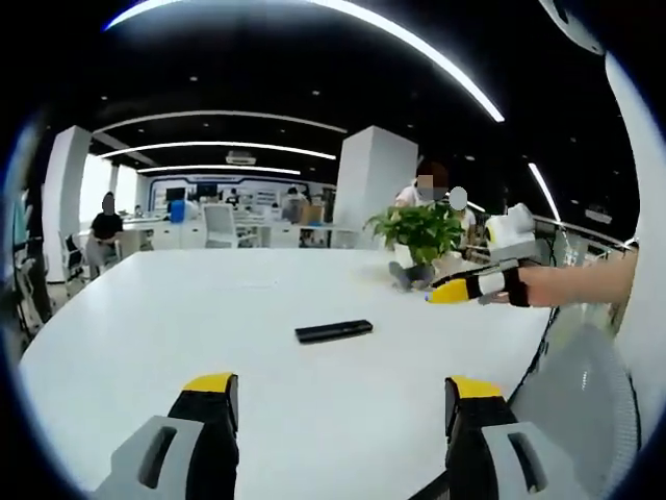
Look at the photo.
spatial distance point (181, 159) to point (174, 380) (meters)	5.82
Distance (point (325, 228), point (329, 177)) (meters)	2.69
less depth (point (511, 265) vs point (325, 228))	point (511, 265)
distance from camera to point (174, 380) (meters)	0.20
